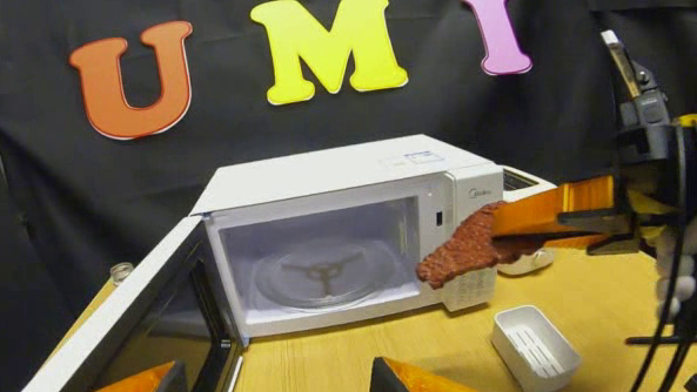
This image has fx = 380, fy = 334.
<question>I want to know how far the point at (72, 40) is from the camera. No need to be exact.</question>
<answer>63 centimetres</answer>
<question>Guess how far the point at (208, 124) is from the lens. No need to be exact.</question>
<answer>78 centimetres</answer>
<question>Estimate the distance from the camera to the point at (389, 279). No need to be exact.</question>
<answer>57 centimetres</answer>
